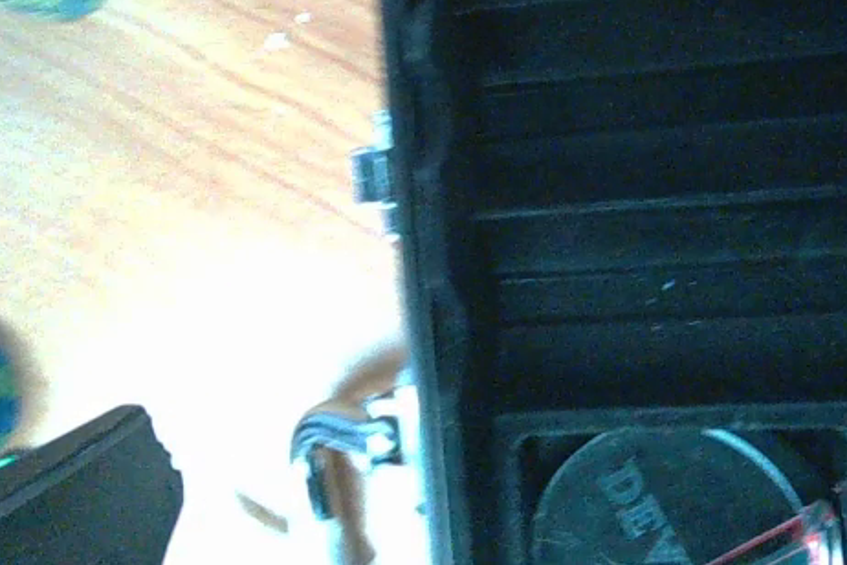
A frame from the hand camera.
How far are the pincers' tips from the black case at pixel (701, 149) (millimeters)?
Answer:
The distance separating the black case at pixel (701, 149) from the fingertips is 86 millimetres.
